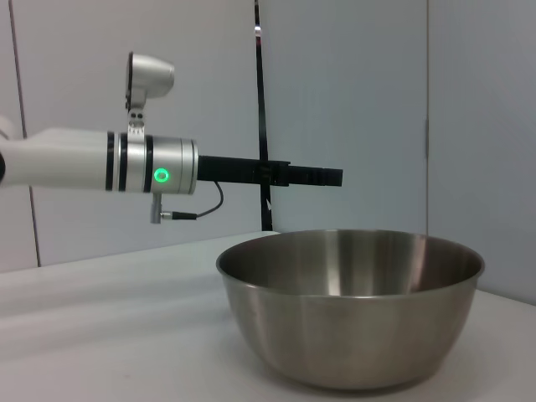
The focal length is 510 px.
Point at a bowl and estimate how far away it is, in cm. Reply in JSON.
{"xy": [352, 309], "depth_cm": 34.7}
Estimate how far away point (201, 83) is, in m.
0.883
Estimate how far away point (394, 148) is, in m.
0.692
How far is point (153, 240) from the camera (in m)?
0.885
